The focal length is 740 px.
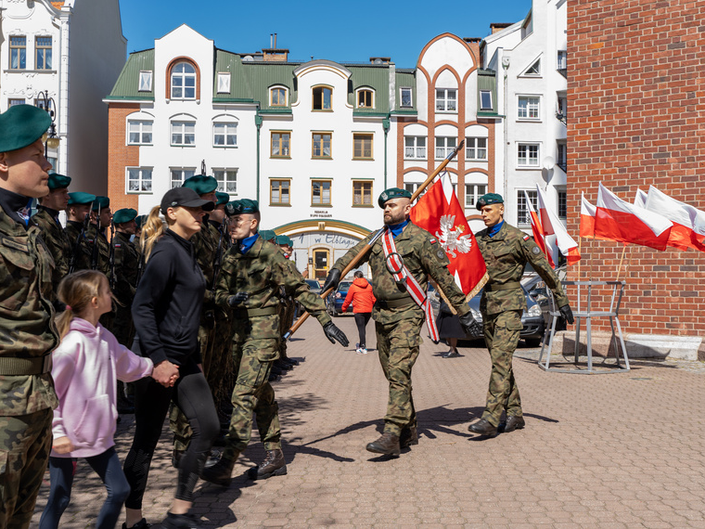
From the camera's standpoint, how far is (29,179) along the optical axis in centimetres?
266

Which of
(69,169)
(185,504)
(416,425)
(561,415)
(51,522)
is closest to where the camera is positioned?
(51,522)

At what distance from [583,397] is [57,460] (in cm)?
716

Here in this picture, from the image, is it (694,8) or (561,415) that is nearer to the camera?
(561,415)

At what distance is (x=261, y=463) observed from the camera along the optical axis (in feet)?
19.1

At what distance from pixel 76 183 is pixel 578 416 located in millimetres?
39217

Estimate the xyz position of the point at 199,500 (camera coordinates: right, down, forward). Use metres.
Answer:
(-1.03, 1.60, 5.03)

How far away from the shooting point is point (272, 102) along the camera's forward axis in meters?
45.2

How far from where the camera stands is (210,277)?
671cm

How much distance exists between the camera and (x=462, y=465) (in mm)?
5984

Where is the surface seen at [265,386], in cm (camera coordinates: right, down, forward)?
(-65, 92, 558)

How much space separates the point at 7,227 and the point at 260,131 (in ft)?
140

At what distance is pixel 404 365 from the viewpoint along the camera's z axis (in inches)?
246

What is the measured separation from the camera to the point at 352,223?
44.4 metres

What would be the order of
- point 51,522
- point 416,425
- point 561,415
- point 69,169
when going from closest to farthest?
point 51,522, point 416,425, point 561,415, point 69,169

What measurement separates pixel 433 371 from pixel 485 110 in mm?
35184

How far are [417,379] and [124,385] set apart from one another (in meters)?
4.74

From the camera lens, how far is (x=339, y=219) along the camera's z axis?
1746 inches

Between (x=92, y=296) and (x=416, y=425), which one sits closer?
(x=92, y=296)

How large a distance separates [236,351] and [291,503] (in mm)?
1220

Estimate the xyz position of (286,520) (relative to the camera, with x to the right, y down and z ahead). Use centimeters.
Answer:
(-41, 158, 459)

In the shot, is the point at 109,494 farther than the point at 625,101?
No

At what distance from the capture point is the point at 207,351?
20.7ft
